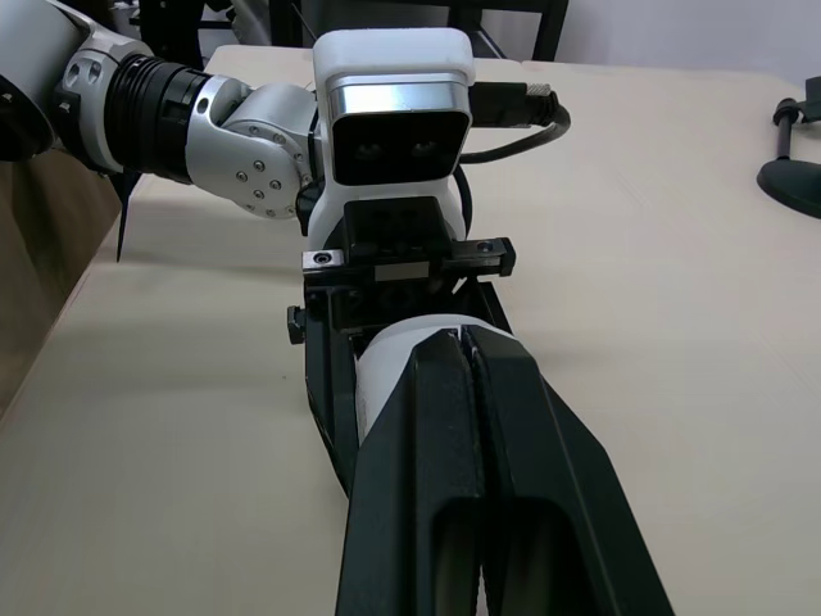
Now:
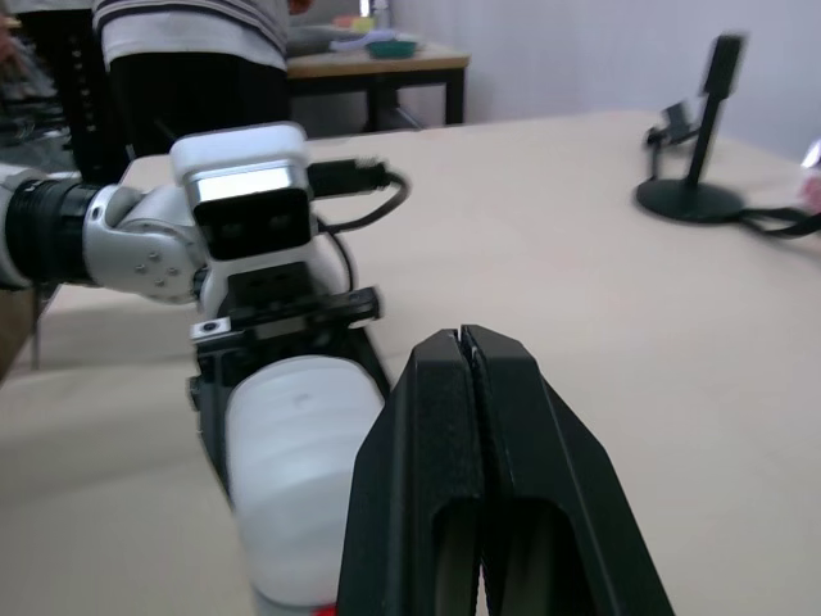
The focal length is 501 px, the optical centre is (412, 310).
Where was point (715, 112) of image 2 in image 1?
out of view
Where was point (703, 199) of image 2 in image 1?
out of view
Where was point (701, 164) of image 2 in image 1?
out of view
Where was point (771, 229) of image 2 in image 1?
out of view
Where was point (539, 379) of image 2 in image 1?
on the gripper
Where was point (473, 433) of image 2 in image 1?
on the gripper
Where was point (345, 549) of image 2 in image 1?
on the gripper
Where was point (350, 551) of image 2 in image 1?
on the gripper
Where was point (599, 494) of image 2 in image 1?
on the gripper
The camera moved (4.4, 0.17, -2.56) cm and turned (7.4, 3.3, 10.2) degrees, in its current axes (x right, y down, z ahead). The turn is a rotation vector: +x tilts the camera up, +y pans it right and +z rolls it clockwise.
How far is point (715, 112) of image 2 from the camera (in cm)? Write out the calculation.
Same point in image 1: out of view, so can't triangulate
Depth ≈ 44.8 cm
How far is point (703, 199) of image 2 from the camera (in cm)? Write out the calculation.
Same point in image 1: out of view, so can't triangulate
Depth ≈ 47.3 cm
